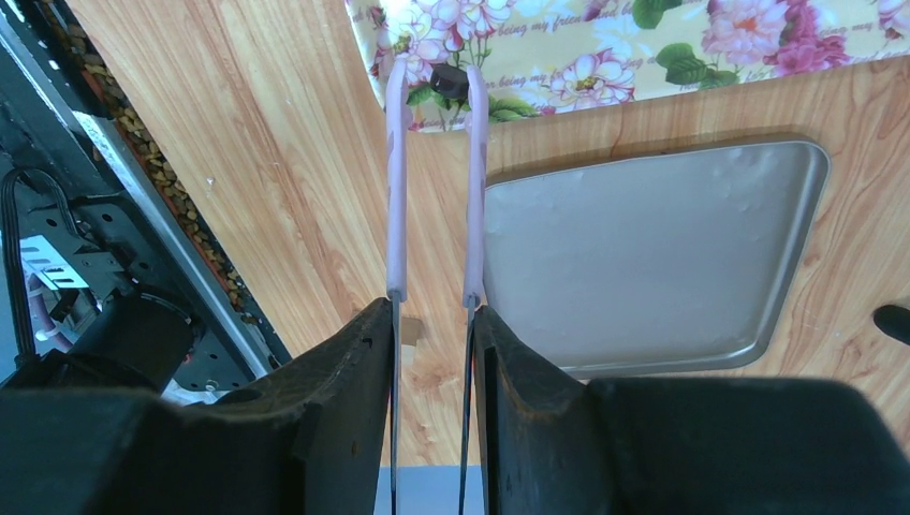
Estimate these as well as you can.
> Is the gripper currently to the right of the floral tray seen at (x=567, y=54), so that it must move left? (Y/N)
N.
> If the gripper moves 9 cm in the direction it points, is it still short of the floral tray seen at (x=567, y=54), or not? (Y/N)
Y.
